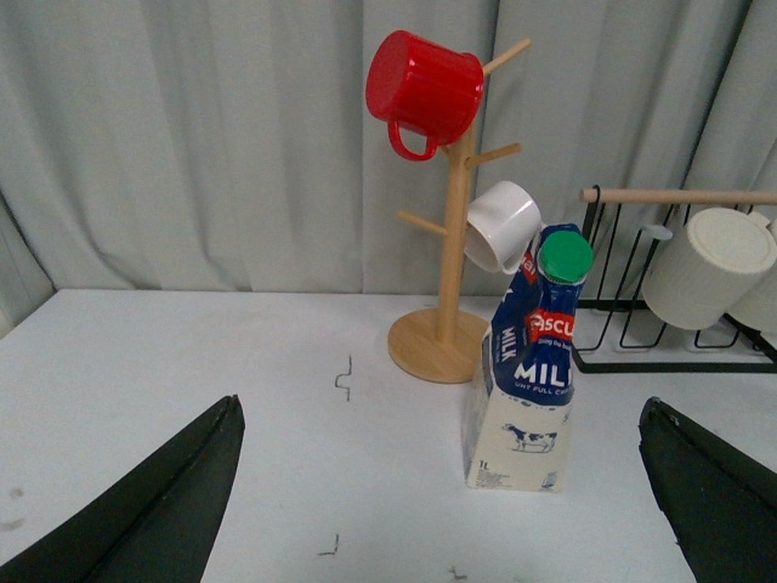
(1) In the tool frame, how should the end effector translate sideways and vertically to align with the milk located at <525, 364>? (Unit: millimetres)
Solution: The gripper should go 78 millimetres to the right and 119 millimetres down.
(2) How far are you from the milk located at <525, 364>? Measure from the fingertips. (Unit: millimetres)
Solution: 218 millimetres from the fingertips.
